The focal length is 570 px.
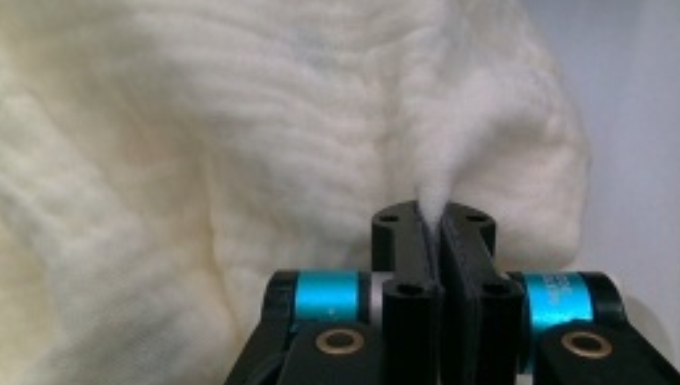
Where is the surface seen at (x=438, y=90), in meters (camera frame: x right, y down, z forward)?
(0.026, -0.026, 0.150)

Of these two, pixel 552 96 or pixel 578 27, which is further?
pixel 578 27

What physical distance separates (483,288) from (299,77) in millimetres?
86

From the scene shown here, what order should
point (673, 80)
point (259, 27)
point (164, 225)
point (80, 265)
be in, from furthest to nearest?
point (673, 80) → point (259, 27) → point (164, 225) → point (80, 265)

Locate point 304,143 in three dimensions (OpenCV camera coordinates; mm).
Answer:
(-8, -11, 135)

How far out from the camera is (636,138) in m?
0.178

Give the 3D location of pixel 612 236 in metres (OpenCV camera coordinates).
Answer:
(0.078, 0.012, 0.159)

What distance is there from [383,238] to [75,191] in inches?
2.49

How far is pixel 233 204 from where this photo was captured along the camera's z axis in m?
0.130

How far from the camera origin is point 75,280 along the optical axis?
0.341 ft

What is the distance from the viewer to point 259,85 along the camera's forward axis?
0.138 m

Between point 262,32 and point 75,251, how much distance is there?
72 millimetres

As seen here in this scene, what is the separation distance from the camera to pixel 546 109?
0.528ft

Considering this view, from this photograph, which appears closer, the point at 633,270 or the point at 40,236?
the point at 40,236

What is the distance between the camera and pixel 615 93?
0.187m

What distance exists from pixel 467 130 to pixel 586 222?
5.0cm

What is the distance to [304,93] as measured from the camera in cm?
14.6

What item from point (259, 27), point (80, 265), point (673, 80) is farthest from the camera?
point (673, 80)

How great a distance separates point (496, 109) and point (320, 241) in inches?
2.42

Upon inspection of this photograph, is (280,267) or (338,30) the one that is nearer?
(280,267)

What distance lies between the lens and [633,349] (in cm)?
6.7

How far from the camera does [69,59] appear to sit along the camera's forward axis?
0.131 metres
